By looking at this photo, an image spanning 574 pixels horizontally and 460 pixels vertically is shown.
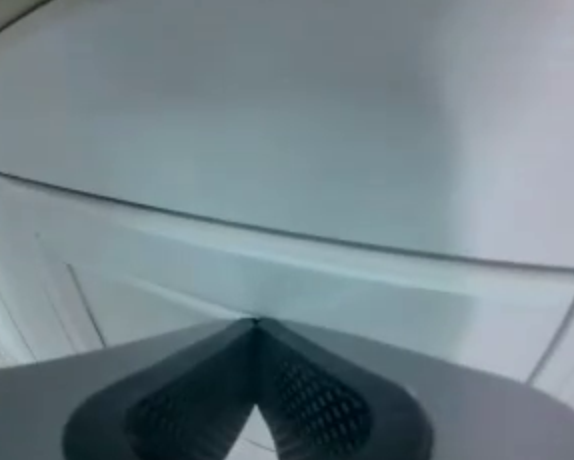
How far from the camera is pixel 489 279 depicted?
0.075 metres

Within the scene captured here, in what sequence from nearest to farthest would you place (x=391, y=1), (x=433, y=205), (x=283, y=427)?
(x=391, y=1)
(x=433, y=205)
(x=283, y=427)

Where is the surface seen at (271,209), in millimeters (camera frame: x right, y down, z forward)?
(-4, -6, 85)

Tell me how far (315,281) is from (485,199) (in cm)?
5.1

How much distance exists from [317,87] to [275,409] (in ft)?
0.348

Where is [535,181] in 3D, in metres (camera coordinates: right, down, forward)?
(0.056, -0.009, 0.058)

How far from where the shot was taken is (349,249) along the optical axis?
8.5 cm

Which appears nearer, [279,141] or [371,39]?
[371,39]

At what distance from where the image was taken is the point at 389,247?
0.261ft

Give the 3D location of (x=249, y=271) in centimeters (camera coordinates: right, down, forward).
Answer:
(-1.4, 1.6, 11.6)

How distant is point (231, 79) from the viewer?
68mm

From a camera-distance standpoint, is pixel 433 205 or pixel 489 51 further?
pixel 433 205

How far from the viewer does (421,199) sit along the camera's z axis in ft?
0.227

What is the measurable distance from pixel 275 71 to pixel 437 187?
47 mm

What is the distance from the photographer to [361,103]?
6.0 centimetres

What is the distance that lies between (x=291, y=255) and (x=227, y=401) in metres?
0.056

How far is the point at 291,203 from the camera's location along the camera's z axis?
0.082 metres

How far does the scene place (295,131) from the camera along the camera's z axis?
0.070m

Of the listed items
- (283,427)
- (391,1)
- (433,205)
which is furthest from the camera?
(283,427)

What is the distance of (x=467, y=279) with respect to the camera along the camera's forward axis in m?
0.077
